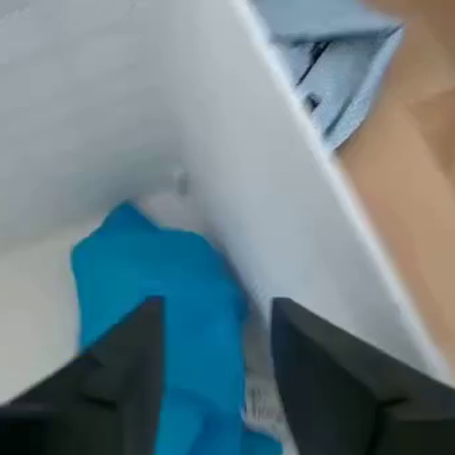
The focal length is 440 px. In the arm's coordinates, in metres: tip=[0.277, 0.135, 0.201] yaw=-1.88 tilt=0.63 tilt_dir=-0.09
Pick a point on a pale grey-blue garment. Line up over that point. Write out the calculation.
Pale grey-blue garment: pixel (331, 60)
Where the gripper would land: (239, 337)
Offset right in the image ≈ 0.075 m
Offset up in the image ≈ 0.207 m
Image right, in the arm's axes = (cos(yaw), sin(yaw)) = (cos(-1.88), sin(-1.88)) = (-0.304, -0.953)
Image up, in the arm's axes = (-sin(yaw), cos(yaw)) = (0.953, -0.304)
Move = offset right · image right + offset up · image up = 0.075 · (-0.304, -0.953) + 0.207 · (0.953, -0.304) = (0.174, -0.134) m
New position = tip + move = (0.277, 0.135) + (0.174, -0.134) = (0.451, 0.001) m
Distance to move = √(0.174² + (-0.134)²) = 0.220 m
Already lined up (within 0.02 m)? 0.220 ≥ 0.02, so no
